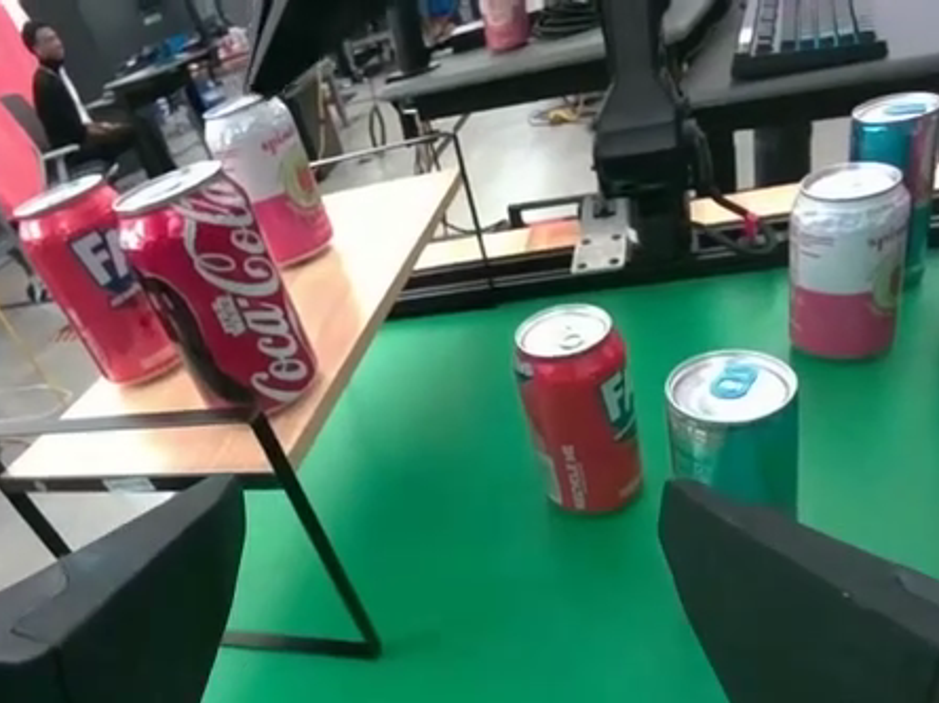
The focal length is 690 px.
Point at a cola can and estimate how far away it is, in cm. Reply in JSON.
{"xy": [190, 241], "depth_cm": 29.9}
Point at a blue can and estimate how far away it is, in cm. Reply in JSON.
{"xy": [895, 123], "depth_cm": 46.4}
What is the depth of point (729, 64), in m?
0.897
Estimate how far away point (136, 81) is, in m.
3.804
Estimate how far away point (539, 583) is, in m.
0.406
